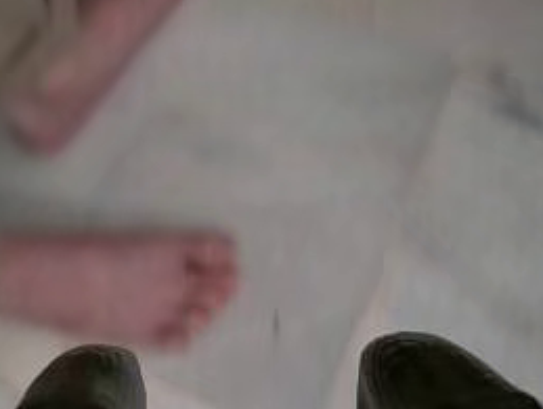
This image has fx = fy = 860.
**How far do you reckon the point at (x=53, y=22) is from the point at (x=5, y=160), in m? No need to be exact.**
0.20 m.

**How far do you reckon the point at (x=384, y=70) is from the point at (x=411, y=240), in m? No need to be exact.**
0.14 m.

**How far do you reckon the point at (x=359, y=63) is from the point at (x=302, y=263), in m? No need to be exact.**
0.16 m.

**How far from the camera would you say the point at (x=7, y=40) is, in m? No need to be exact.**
0.51 m.

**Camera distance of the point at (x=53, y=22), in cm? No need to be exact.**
55 cm.

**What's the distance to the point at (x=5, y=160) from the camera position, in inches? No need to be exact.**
28 in.

